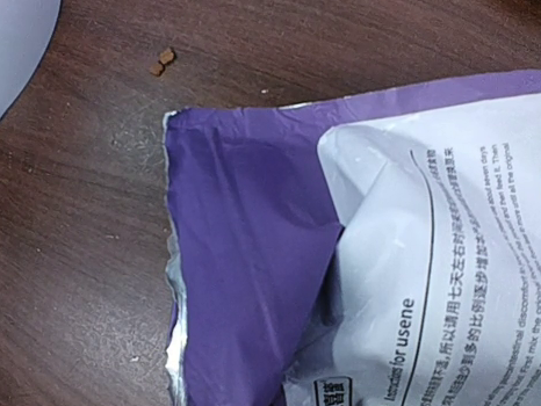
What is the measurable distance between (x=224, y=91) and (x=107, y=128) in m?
0.071

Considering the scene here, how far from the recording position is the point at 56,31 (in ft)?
0.725

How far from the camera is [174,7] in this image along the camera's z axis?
0.693 ft

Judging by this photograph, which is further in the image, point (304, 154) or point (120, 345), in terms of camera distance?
point (120, 345)

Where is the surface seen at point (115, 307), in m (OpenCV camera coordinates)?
(-0.085, 0.058, 0.201)

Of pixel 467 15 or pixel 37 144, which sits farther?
pixel 37 144

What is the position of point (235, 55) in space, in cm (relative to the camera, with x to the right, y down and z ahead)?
(-1.9, -8.1, 20.4)

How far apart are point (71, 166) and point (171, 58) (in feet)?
0.281

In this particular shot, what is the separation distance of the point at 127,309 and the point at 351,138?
6.01 inches

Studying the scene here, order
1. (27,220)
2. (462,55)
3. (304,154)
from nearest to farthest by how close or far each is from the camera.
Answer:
(304,154) → (462,55) → (27,220)

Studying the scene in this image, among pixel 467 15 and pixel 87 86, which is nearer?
pixel 467 15

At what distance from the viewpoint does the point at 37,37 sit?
0.690 ft

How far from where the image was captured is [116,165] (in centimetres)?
20.7

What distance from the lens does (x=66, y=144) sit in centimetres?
21.2

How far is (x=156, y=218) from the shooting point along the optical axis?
0.662 ft

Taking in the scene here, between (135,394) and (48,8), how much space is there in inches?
9.87

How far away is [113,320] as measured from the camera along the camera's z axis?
20.0 centimetres

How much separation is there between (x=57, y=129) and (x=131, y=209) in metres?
0.074

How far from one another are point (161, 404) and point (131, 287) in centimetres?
6.9

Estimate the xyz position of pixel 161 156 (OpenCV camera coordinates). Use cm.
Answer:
(-5.8, -2.5, 20.4)

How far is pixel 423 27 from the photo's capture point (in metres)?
0.194

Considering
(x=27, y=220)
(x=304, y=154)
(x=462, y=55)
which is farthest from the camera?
(x=27, y=220)

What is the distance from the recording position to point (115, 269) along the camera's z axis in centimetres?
20.2
